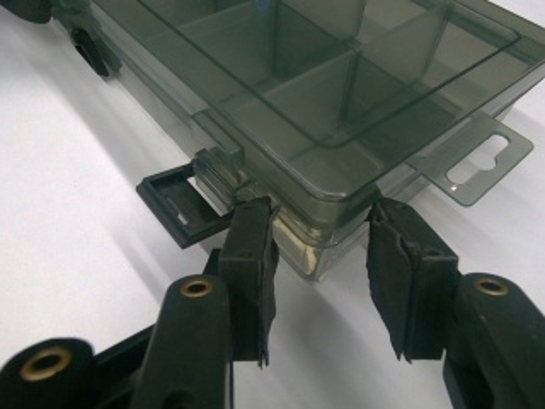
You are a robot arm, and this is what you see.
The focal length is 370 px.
(1) What's the range from the camera to point column 283, row 384?
[A] 0.056 metres
[B] 0.110 metres
[C] 0.028 metres
Solution: B
(2) Point column 29, row 159 vs point column 358, row 316: is the first one nearer the camera?
[A] Yes
[B] No
Solution: B
(3) Report the point-to-point distance between point column 358, row 316 and point column 43, row 217.
[A] 0.238 metres
[B] 0.121 metres
[C] 0.061 metres
Solution: B
(4) How far is point column 283, row 384 located from point column 29, row 159?
[A] 0.136 metres
[B] 0.066 metres
[C] 0.279 metres
[D] 0.575 metres
Solution: A
